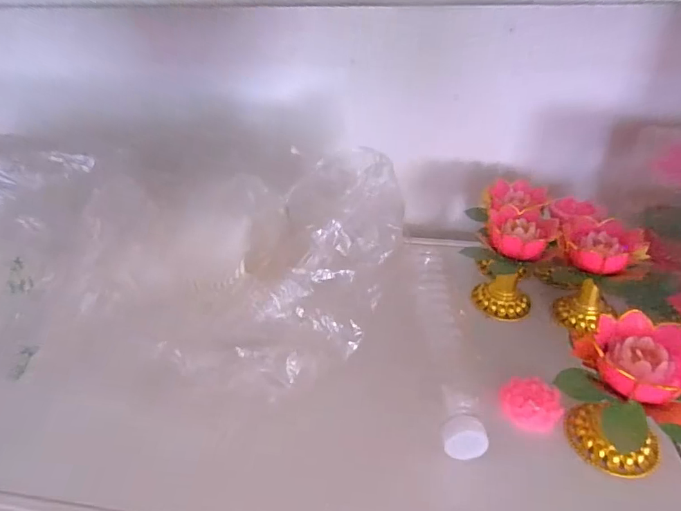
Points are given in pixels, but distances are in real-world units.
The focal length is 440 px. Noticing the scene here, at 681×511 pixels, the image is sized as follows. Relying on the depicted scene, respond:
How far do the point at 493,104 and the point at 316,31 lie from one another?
229 mm

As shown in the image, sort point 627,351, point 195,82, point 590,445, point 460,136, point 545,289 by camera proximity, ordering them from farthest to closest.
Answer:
point 195,82, point 460,136, point 545,289, point 590,445, point 627,351

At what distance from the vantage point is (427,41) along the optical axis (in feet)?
1.669

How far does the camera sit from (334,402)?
38.5cm

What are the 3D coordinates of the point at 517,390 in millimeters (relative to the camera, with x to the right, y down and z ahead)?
(151, 114, 367)

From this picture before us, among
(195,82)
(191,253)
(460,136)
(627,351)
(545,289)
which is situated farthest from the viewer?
(195,82)

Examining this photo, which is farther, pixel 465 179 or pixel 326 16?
pixel 465 179

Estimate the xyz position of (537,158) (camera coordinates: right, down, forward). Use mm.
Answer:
(246, -121, 540)

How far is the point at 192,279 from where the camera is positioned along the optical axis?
0.410 m

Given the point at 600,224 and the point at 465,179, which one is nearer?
the point at 600,224

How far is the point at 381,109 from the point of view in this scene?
0.545 m

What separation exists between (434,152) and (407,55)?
0.402ft

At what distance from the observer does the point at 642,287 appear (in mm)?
431

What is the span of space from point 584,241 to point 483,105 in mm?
216

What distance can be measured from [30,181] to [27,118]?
458 millimetres

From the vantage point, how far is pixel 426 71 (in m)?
0.525

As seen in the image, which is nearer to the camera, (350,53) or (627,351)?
(627,351)

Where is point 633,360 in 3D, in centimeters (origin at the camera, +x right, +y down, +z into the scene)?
(19.9, 7.1, 29.1)

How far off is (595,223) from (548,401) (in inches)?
7.50

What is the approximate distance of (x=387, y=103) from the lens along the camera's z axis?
542 mm

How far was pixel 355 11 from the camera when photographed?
1.640 feet

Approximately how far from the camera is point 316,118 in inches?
21.53

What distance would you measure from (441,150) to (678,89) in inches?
10.29
